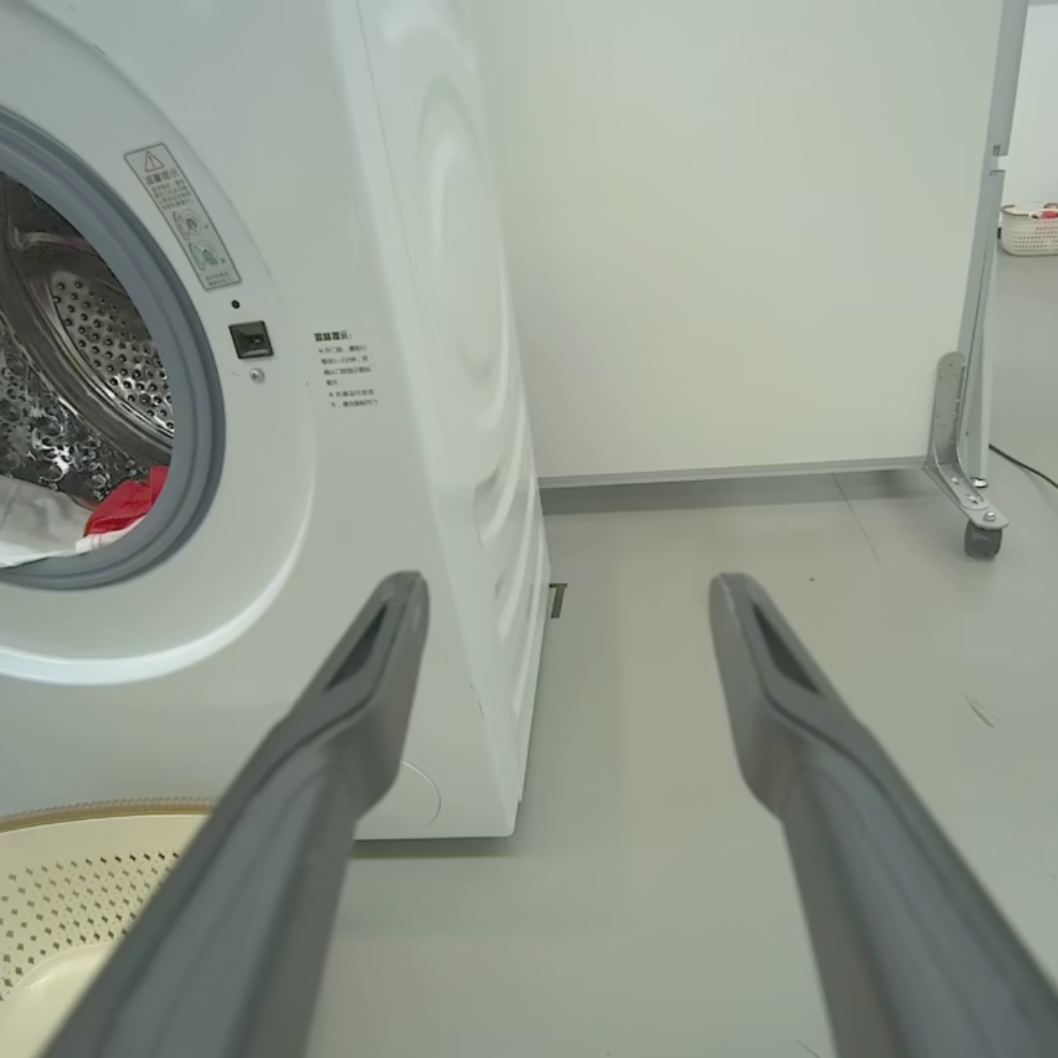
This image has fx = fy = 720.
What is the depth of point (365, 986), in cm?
56.3
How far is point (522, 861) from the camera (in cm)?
64.6
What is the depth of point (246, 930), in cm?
6.2
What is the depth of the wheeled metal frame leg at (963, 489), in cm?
99.5
